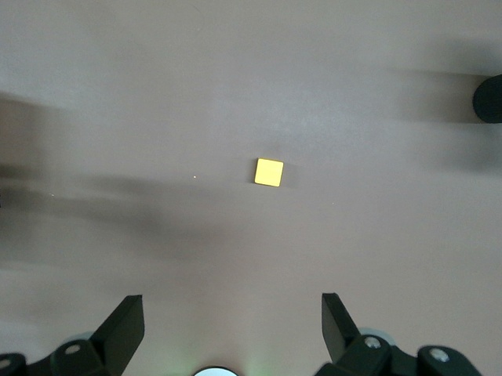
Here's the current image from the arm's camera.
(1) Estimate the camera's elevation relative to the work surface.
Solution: About 648 mm.
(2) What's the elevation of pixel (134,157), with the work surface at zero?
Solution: About 0 mm.
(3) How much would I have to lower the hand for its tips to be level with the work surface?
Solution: About 495 mm.
